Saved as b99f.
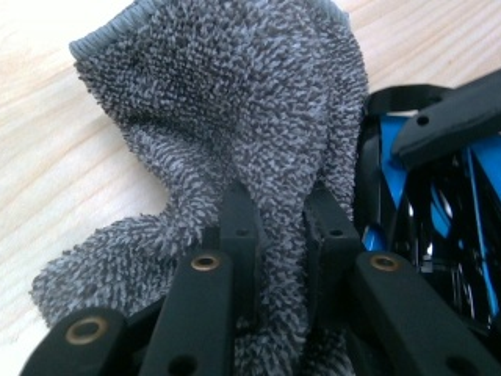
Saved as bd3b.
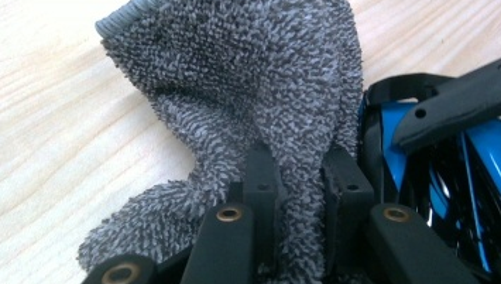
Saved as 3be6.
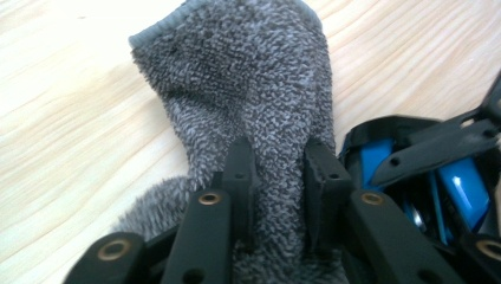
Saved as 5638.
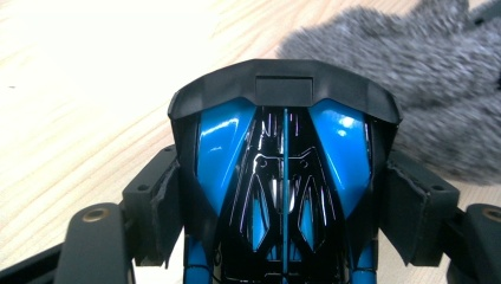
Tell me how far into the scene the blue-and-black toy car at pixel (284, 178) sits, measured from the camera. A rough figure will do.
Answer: Close to 3 inches.
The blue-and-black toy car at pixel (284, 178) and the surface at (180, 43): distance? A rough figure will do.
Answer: The distance is about 8 inches.
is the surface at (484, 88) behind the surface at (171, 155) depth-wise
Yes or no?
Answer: yes
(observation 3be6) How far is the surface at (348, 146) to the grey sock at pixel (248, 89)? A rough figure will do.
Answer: The distance is about 2 inches.
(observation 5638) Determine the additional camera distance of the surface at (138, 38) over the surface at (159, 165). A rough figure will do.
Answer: About 6 inches.
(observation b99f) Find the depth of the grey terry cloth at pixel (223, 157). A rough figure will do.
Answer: Roughly 4 inches from the viewpoint.
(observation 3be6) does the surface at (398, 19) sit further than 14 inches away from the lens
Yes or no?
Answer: no
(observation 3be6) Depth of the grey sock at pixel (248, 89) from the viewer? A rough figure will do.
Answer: I'd estimate 4 inches.
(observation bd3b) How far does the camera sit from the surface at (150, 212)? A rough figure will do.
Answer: It's roughly 4 inches from the lens.
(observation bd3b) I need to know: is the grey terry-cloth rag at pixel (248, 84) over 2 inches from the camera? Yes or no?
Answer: yes
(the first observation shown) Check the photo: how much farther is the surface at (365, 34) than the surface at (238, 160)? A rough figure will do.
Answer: Close to 3 inches.
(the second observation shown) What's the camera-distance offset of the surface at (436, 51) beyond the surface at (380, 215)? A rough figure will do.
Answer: It's 4 inches farther away.
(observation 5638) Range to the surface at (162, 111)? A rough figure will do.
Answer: It's 8 inches away.
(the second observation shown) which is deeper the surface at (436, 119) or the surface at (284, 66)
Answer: Probably the surface at (436, 119).
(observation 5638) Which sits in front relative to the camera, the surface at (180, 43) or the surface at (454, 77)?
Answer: Pretty sure it's the surface at (454, 77).
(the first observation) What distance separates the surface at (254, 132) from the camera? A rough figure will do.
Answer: Roughly 3 inches from the viewpoint.
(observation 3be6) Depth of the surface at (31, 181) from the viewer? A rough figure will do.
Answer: It's 5 inches away.
